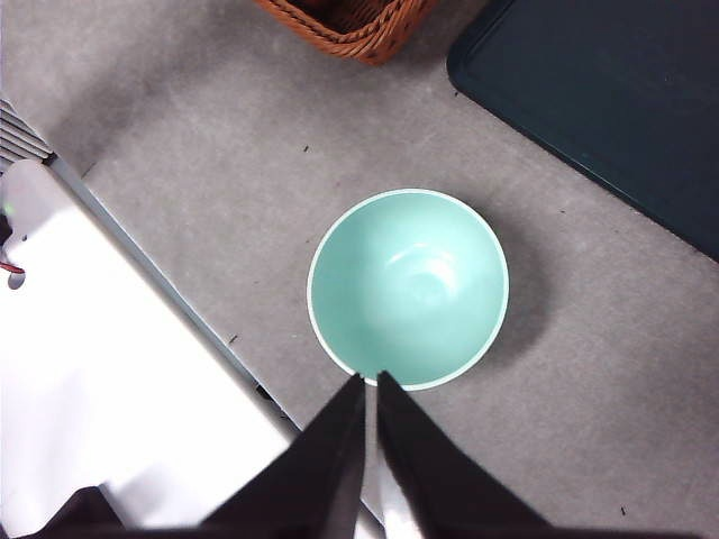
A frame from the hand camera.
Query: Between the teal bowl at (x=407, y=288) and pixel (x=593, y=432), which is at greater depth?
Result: The teal bowl at (x=407, y=288).
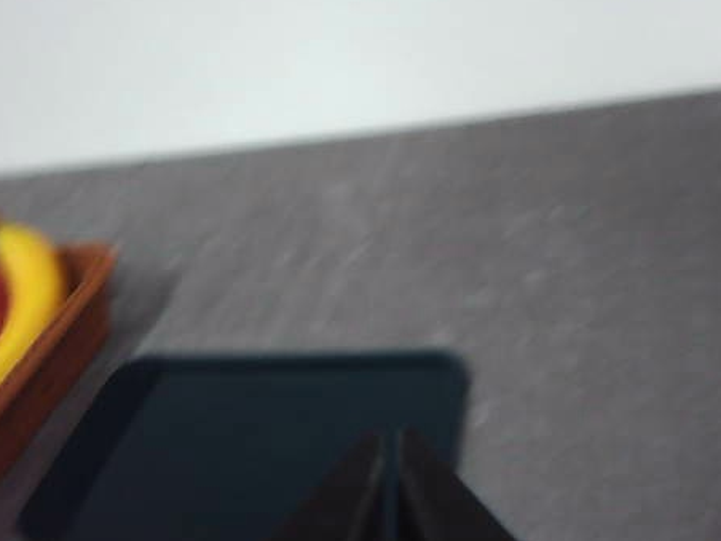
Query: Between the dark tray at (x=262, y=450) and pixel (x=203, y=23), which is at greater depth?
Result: Pixel (x=203, y=23).
